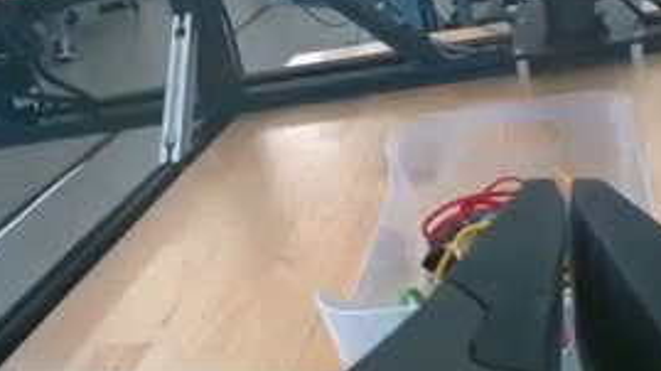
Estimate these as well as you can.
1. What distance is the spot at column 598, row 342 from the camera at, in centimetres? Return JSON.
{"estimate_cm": 8.9}
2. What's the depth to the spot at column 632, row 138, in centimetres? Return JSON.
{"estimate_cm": 55.0}
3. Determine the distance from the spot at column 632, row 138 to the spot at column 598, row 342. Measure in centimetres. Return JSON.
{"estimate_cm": 50.0}
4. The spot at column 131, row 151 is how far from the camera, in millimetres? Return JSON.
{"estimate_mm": 817}
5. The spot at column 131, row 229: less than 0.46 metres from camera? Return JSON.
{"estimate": false}
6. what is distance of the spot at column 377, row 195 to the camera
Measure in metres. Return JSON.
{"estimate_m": 0.583}
